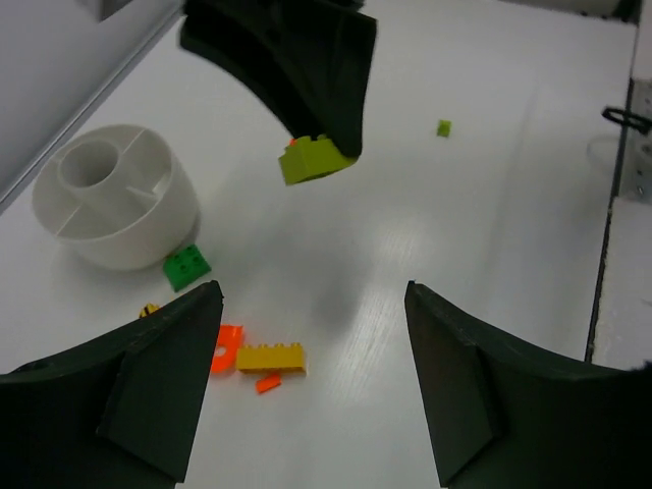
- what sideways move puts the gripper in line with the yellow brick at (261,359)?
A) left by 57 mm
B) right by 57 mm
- A) left by 57 mm
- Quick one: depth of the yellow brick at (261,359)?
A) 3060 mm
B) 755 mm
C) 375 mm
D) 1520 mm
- C) 375 mm
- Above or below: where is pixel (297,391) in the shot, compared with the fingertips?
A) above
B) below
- B) below
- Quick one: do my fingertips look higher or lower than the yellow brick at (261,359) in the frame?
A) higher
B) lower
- A) higher
